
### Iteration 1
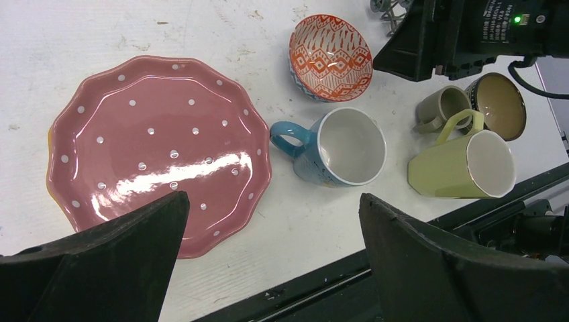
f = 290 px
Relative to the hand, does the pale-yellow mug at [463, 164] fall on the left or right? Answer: right

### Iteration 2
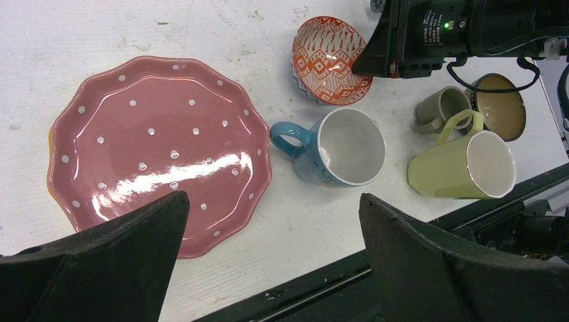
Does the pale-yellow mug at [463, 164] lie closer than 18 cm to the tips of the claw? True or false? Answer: false
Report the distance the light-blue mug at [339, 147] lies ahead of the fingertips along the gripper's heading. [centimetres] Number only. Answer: 16.6

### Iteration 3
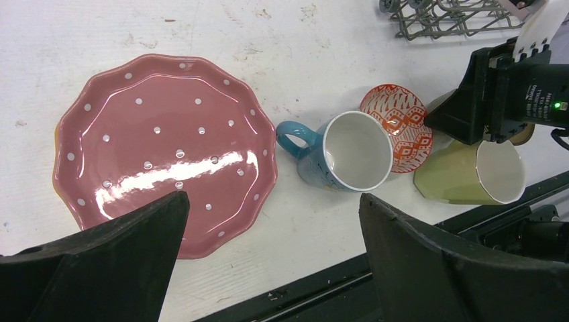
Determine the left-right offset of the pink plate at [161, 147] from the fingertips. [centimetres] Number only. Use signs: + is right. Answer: -11.4
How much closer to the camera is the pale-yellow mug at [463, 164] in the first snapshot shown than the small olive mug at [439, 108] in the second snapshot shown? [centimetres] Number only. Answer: 7.8

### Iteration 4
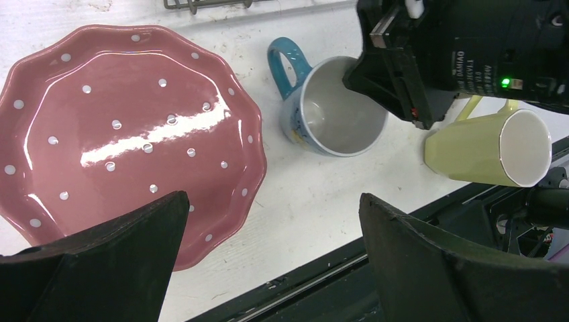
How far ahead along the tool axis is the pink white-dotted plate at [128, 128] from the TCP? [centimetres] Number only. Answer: 8.8

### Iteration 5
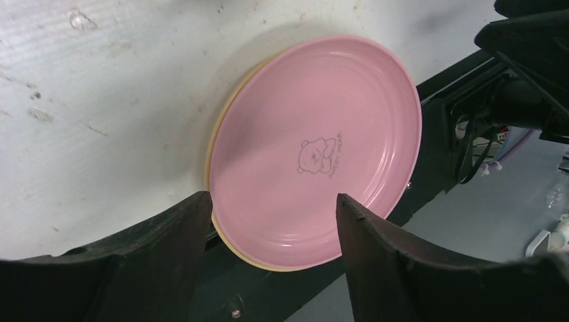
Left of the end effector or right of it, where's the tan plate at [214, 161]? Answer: left
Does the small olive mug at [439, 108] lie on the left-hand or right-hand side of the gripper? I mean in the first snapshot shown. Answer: right
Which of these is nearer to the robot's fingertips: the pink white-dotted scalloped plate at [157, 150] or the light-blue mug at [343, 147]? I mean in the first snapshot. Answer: pink white-dotted scalloped plate
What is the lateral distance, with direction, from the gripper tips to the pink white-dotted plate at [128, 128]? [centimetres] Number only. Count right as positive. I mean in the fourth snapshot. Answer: -12.1
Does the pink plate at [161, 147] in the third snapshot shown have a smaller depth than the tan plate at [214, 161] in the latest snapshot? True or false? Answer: false
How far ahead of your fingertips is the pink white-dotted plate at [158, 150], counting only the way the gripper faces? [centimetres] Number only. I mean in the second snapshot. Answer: 10.6
